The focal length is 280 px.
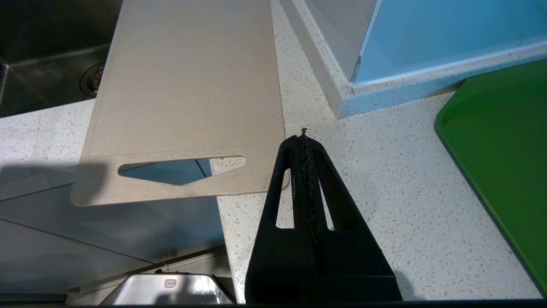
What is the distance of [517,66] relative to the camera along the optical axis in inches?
14.20

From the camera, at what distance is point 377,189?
0.32m

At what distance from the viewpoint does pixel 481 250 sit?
0.941 ft

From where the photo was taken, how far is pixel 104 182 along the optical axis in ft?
1.09

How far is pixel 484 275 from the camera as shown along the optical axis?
10.85 inches

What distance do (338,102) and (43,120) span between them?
40.2 centimetres

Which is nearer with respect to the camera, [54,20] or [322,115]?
[322,115]

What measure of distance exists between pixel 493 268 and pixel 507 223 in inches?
1.98

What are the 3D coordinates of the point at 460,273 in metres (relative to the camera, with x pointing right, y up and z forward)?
(0.189, -0.119, 0.277)

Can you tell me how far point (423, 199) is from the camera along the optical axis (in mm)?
313

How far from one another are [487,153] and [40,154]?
56.6cm

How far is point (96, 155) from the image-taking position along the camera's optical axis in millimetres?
356

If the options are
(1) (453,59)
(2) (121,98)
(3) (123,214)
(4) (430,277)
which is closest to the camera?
(4) (430,277)

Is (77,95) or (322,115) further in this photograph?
(77,95)

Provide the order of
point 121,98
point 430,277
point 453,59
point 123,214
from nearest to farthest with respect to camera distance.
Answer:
point 430,277
point 453,59
point 121,98
point 123,214

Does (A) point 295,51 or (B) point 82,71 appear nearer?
(A) point 295,51

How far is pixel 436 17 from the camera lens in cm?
26.8

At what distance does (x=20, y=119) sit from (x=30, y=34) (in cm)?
43.3

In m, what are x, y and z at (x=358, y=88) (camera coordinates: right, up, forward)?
(0.102, 0.081, 0.332)

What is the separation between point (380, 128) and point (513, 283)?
0.21 m

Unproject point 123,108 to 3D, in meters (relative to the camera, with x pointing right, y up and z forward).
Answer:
(-0.207, 0.065, 0.385)

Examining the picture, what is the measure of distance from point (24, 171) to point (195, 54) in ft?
0.89

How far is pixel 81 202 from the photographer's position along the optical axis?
12.50 inches
